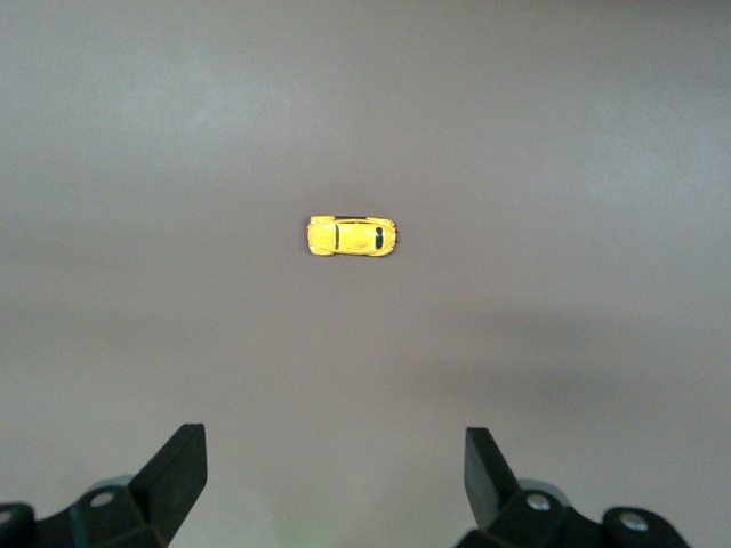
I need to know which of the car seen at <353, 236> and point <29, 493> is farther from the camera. When the car seen at <353, 236> and point <29, 493> are compared by camera distance, the farther is point <29, 493>.
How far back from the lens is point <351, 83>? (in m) From where the picture was taken, point <351, 83> is about 0.518 m away.
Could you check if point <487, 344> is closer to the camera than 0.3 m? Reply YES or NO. NO
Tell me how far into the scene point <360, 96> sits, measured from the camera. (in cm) The range from the camera to point <360, 96> is 52.1 cm.
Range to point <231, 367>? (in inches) The depth of point <231, 367> is 23.2 in.
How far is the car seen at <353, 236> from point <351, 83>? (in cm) The direct distance between the car seen at <353, 236> and point <351, 83> works out to 18.1 cm.
